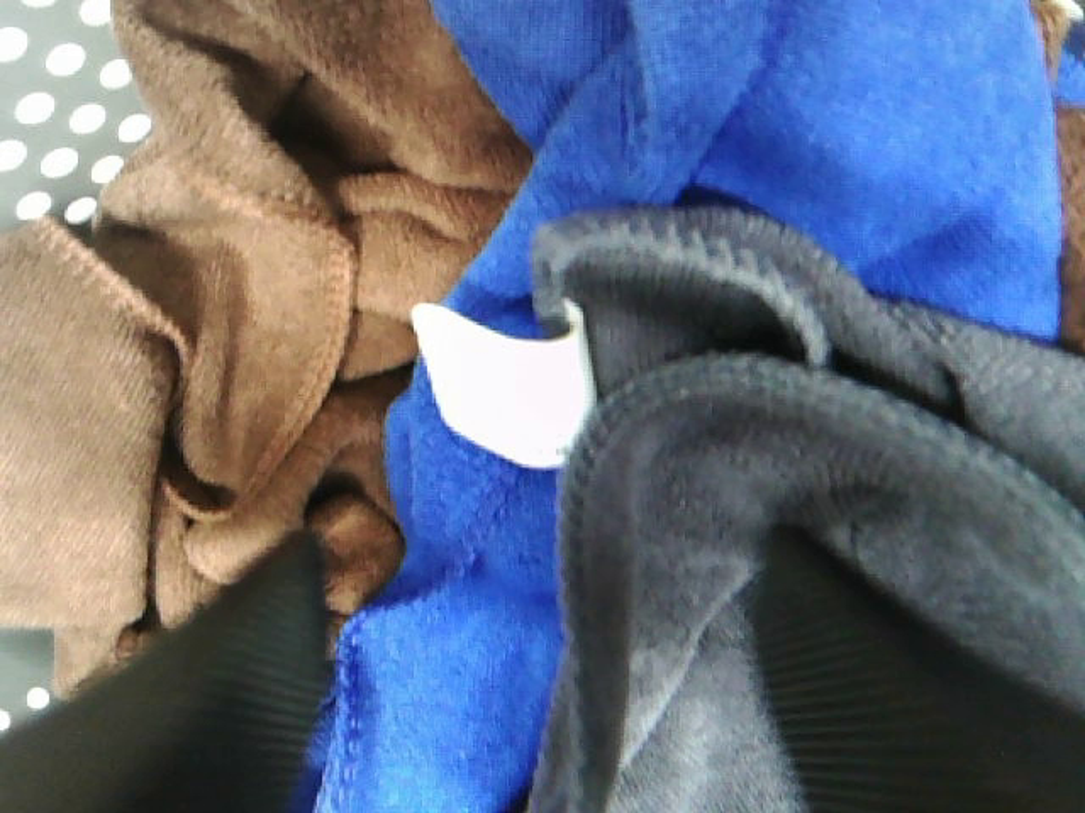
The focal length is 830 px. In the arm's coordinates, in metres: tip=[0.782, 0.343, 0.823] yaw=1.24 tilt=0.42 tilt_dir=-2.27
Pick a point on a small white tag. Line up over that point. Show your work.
Small white tag: at (511, 381)
Spot straight below the gripper: (541, 586)
Error right in the image ≈ -0.007 m
Error up in the image ≈ 0.029 m
Image right, in the arm's axes = (cos(yaw), sin(yaw)) = (cos(1.24), sin(1.24)) = (0.325, 0.946)
Image up, in the arm's axes = (-sin(yaw), cos(yaw)) = (-0.946, 0.325)
Move = error right × image right + error up × image up = -0.007 × (0.325, 0.946) + 0.029 × (-0.946, 0.325) = (-0.030, 0.003) m
Goal = tip + move = (0.782, 0.343) + (-0.030, 0.003) = (0.752, 0.346) m
Length of the move = √((-0.030)² + 0.003²) = 0.030 m
Lined up before the move (within 0.02 m)? 0.030 ≥ 0.02, so no
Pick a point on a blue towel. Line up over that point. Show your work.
Blue towel: at (814, 138)
Spot straight below the gripper: (541, 586)
Error right in the image ≈ 0.032 m
Error up in the image ≈ 0.064 m
Image right, in the arm's axes = (cos(yaw), sin(yaw)) = (cos(1.24), sin(1.24)) = (0.325, 0.946)
Image up, in the arm's axes = (-sin(yaw), cos(yaw)) = (-0.946, 0.325)
Move = error right × image right + error up × image up = 0.032 × (0.325, 0.946) + 0.064 × (-0.946, 0.325) = (-0.050, 0.051) m
Goal = tip + move = (0.782, 0.343) + (-0.050, 0.051) = (0.732, 0.394) m
Length of the move = √((-0.050)² + 0.051²) = 0.071 m
Lined up before the move (within 0.02 m)? 0.071 ≥ 0.02, so no
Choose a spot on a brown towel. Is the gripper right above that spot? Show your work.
Brown towel: at (222, 305)
Spot straight below the gripper: (541, 586)
Error right in the image ≈ -0.076 m
Error up in the image ≈ 0.033 m
Image right, in the arm's axes = (cos(yaw), sin(yaw)) = (cos(1.24), sin(1.24)) = (0.325, 0.946)
Image up, in the arm's axes = (-sin(yaw), cos(yaw)) = (-0.946, 0.325)
Move = error right × image right + error up × image up = -0.076 × (0.325, 0.946) + 0.033 × (-0.946, 0.325) = (-0.056, -0.061) m
Goal = tip + move = (0.782, 0.343) + (-0.056, -0.061) = (0.726, 0.282) m
Length of the move = √((-0.056)² + (-0.061)²) = 0.083 m
Lined up (within 0.02 m)? 0.083 ≥ 0.02, so no
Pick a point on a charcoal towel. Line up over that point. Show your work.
Charcoal towel: at (814, 441)
Spot straight below the gripper: (541, 586)
Error right in the image ≈ 0.035 m
Error up in the image ≈ 0.024 m
Image right, in the arm's axes = (cos(yaw), sin(yaw)) = (cos(1.24), sin(1.24)) = (0.325, 0.946)
Image up, in the arm's axes = (-sin(yaw), cos(yaw)) = (-0.946, 0.325)
Move = error right × image right + error up × image up = 0.035 × (0.325, 0.946) + 0.024 × (-0.946, 0.325) = (-0.011, 0.041) m
Goal = tip + move = (0.782, 0.343) + (-0.011, 0.041) = (0.771, 0.384) m
Length of the move = √((-0.011)² + 0.041²) = 0.042 m
Lined up before the move (within 0.02 m)? 0.042 ≥ 0.02, so no
